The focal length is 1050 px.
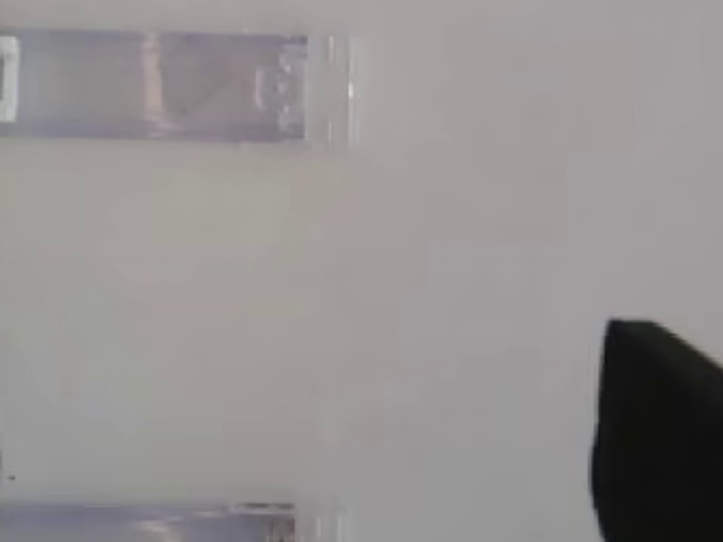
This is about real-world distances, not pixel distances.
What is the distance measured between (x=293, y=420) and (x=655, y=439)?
0.760 ft

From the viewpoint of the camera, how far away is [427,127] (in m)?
0.33

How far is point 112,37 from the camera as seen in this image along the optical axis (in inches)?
12.43

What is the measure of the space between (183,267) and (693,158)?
16.3 centimetres

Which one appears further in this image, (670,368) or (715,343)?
(715,343)

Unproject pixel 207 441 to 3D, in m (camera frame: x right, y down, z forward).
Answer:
(-0.048, 0.053, 0.331)

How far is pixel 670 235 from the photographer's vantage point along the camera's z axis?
33.6 centimetres

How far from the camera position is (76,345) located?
0.33 meters

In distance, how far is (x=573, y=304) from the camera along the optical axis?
13.21 inches

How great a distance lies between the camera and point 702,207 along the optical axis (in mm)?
336

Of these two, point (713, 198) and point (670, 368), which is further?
point (713, 198)

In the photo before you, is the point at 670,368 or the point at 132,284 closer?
the point at 670,368

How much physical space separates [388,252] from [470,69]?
0.06 metres

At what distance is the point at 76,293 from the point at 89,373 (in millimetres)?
25

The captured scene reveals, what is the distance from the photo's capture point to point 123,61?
317 mm

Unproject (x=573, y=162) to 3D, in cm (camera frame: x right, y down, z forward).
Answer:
(6.6, -3.4, 33.1)

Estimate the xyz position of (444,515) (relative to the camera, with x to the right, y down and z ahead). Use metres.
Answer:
(0.025, 0.075, 0.339)

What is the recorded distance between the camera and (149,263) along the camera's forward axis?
324 millimetres

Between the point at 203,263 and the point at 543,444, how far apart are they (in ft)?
0.39

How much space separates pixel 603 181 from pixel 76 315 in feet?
0.56

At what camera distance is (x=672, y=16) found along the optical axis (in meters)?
0.33
